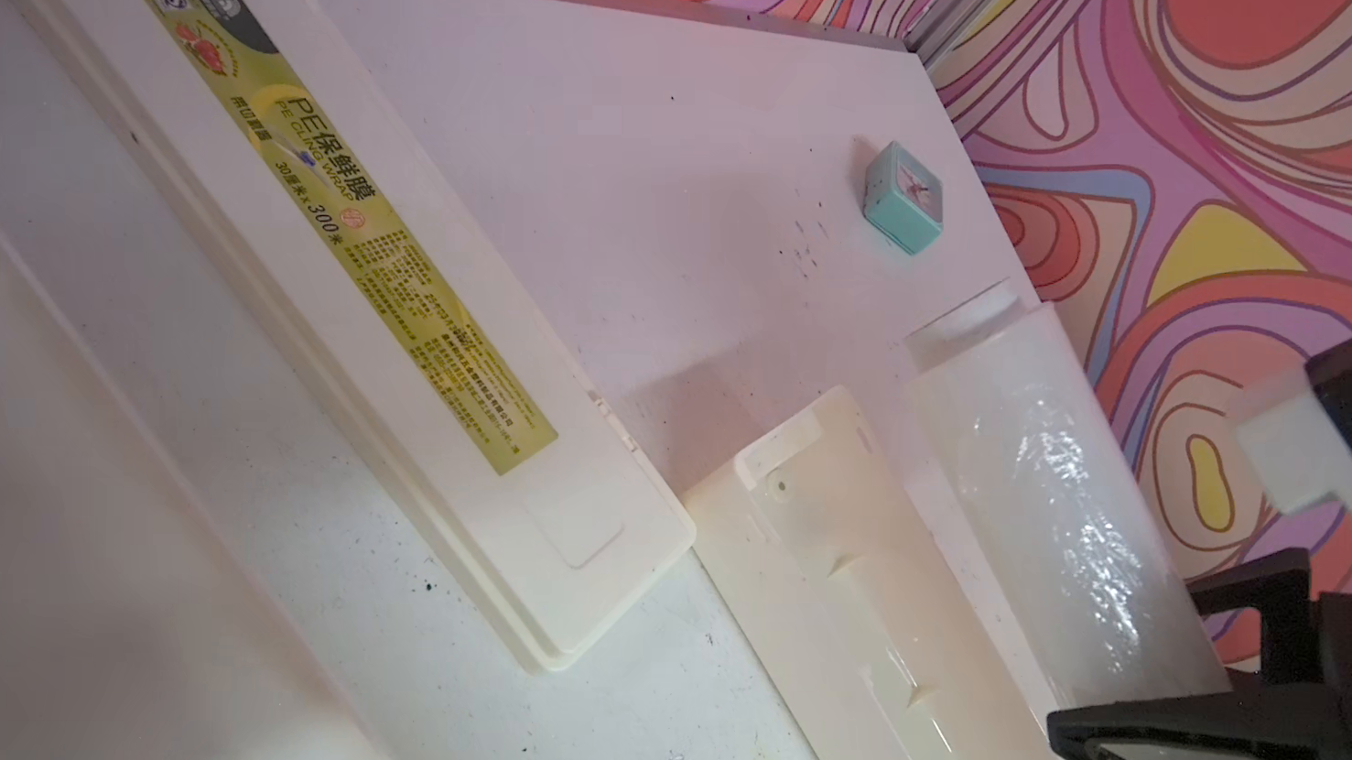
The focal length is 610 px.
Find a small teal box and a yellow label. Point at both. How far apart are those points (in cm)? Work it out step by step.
Small teal box: at (900, 201), depth ~ 46.6 cm
Yellow label: at (272, 106), depth ~ 24.6 cm
Offset in the image plane ~ 31.4 cm
Depth offset = 46.6 - 24.6 = 22.0 cm
Distance = sqrt(offset in the image plane**2 + depth offset**2) = sqrt(31.4**2 + 22.0**2) = 38.3 cm
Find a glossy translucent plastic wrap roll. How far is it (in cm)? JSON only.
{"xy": [1010, 416], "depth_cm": 21.1}
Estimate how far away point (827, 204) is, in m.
0.46
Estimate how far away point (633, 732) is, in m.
0.26
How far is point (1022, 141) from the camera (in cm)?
63.7
